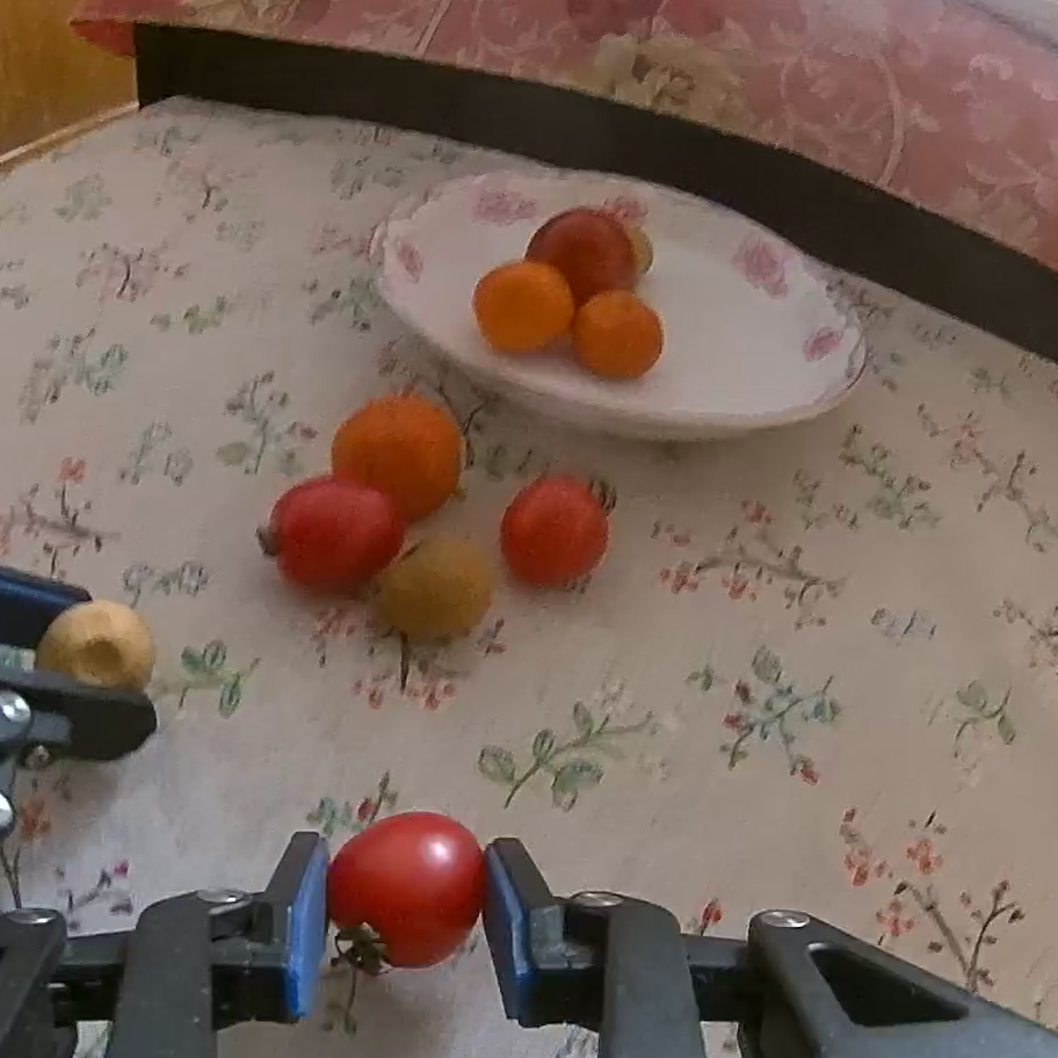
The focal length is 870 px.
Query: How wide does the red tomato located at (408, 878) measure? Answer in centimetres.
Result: 2.4
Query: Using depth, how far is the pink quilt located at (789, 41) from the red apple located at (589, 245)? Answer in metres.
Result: 0.182
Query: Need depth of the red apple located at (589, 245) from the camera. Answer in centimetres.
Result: 27.9
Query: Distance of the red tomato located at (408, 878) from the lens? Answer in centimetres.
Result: 13.3
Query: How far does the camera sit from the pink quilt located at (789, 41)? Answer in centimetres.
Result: 29.7
